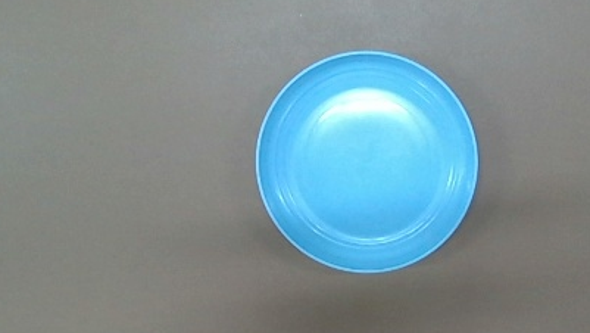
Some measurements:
<question>narrower than 100 mm, the blue plate?</question>
<answer>no</answer>
<question>How far off is the blue plate from whoever took this picture? Tell me briefly.</question>
<answer>The estimated depth of the blue plate from the camera is 522 mm.</answer>
